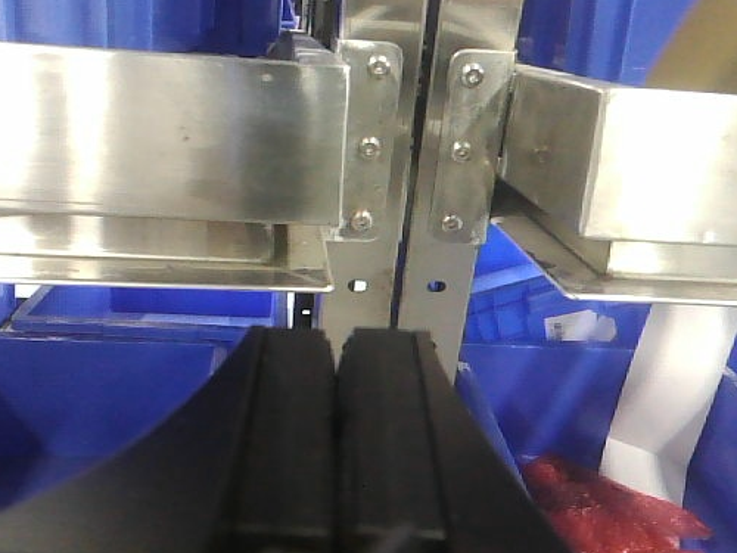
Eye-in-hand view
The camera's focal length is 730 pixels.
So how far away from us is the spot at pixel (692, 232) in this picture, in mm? About 333mm
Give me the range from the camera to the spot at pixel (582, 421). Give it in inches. About 39in
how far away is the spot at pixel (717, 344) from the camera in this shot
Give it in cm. About 94cm
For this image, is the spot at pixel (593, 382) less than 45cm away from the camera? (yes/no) No
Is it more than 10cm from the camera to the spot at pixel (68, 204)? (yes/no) Yes
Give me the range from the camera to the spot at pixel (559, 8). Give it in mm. About 609mm
